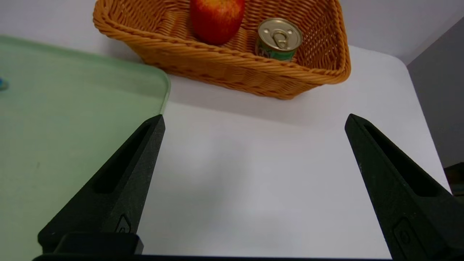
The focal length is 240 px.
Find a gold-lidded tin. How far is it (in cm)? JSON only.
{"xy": [279, 40], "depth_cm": 33.8}
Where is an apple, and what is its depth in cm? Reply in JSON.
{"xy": [216, 15], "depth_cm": 30.8}
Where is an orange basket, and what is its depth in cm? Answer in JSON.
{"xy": [147, 23], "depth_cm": 33.5}
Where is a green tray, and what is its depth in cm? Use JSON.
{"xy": [79, 98], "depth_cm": 28.8}
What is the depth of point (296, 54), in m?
0.385
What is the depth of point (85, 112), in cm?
28.1
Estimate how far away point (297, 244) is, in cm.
25.2
